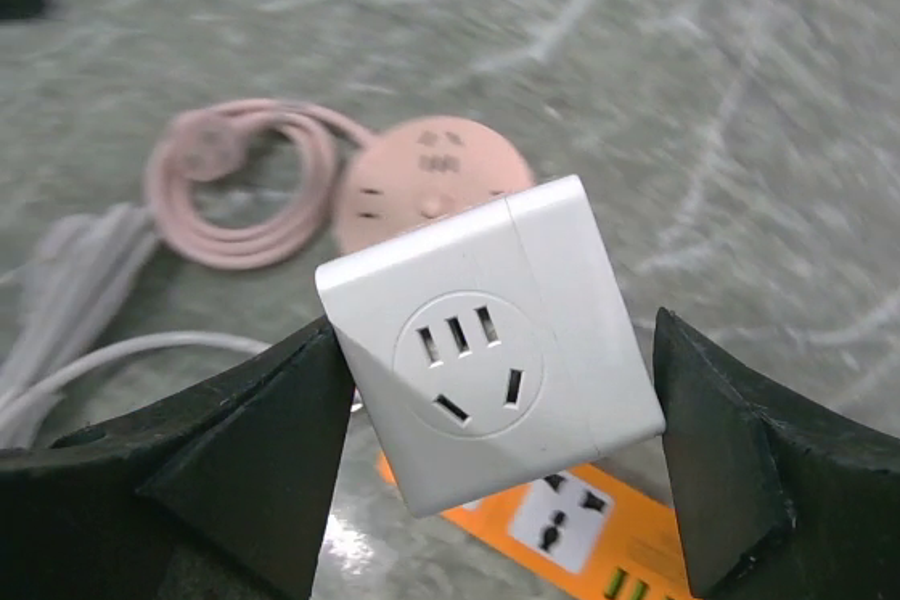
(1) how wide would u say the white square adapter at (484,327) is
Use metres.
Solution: My estimate is 0.056 meters.
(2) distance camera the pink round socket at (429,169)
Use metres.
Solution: I'd say 0.319 meters.
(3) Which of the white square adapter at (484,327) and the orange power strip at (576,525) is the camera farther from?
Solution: Farther: the orange power strip
